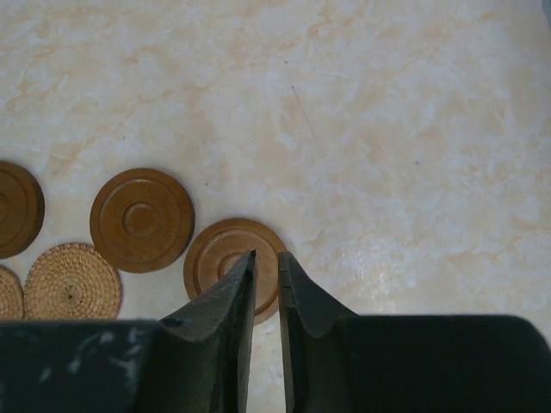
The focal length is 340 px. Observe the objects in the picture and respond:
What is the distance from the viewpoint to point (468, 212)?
0.34 metres

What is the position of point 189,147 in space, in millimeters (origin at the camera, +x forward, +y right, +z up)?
(360, -91, 66)

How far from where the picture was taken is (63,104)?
37.3cm

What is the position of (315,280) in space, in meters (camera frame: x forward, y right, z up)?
(0.341, 0.040, -0.071)

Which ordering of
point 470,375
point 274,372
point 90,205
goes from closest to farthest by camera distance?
point 470,375, point 274,372, point 90,205

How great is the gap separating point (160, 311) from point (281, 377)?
0.14 meters

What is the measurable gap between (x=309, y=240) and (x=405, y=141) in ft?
0.47

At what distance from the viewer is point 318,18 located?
0.36 meters

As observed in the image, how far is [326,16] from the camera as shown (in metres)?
0.36

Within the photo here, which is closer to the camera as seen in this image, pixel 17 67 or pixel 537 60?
pixel 537 60

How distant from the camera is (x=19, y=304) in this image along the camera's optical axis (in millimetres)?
352

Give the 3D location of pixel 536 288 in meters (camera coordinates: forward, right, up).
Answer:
(0.326, 0.256, -0.078)

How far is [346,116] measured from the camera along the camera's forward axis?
35.2cm

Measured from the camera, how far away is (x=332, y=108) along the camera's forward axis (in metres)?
0.35

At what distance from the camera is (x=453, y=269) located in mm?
333

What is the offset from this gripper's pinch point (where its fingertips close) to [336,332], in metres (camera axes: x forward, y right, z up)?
(-0.108, 0.011, 0.005)

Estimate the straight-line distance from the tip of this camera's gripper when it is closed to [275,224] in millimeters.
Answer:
199

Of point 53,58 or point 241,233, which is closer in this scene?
point 241,233

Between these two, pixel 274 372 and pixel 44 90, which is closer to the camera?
pixel 274 372

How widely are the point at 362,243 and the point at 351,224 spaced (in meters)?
0.02

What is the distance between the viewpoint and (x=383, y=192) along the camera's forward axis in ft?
1.13

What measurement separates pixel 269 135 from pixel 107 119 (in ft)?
0.59

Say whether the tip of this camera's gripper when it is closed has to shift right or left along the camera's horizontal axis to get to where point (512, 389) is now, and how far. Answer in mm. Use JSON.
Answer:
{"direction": "right", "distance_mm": 25}

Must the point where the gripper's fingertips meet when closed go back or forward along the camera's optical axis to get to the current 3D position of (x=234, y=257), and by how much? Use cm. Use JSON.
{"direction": "forward", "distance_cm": 19.1}

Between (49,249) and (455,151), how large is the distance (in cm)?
43.7

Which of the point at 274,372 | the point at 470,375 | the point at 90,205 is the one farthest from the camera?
the point at 90,205

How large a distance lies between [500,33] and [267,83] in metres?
0.25
